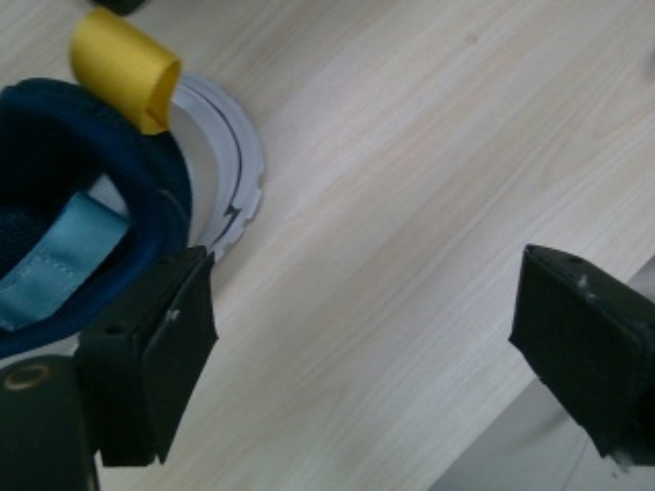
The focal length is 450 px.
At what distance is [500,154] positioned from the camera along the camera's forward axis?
22.6 cm

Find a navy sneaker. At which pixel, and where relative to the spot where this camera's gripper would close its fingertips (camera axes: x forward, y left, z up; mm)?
[13, 234], offset (25, 108, 11)

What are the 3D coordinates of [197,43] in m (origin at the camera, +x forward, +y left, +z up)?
(0.205, 0.060, 0.094)

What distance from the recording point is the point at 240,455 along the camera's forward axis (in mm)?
218

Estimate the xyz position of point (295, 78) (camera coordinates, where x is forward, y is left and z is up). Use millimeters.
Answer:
(212, 15, 80)

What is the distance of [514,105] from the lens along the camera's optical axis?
0.741ft

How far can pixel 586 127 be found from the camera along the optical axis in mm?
231

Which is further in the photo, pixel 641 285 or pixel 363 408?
pixel 641 285

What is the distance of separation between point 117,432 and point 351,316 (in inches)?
6.22

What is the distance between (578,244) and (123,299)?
0.229m

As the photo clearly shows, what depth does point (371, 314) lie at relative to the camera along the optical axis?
22.2 centimetres

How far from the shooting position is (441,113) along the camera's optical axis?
221 mm

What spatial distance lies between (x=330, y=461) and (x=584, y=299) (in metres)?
0.181

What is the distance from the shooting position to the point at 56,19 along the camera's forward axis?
196 millimetres

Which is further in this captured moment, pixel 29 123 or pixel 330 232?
pixel 330 232

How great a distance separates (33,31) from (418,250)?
0.670ft

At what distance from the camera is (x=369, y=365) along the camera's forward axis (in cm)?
22.3

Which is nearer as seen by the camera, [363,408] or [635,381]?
[635,381]
